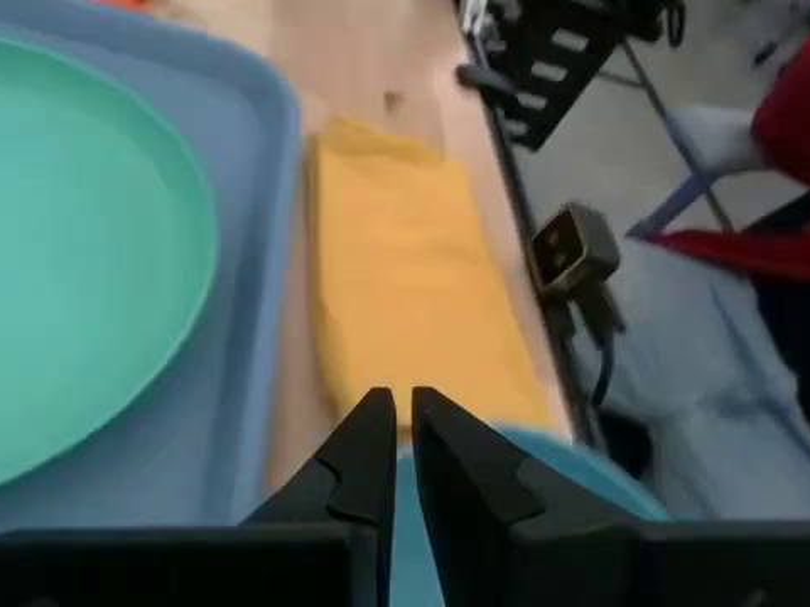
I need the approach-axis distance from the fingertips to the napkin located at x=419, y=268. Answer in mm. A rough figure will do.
Roughly 227 millimeters.

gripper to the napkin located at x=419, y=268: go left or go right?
Right.

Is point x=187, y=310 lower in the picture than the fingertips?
No.

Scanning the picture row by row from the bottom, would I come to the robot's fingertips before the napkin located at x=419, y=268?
Yes.

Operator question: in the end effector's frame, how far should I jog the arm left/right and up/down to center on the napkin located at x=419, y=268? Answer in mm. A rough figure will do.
33 millimeters right, 35 millimeters down.

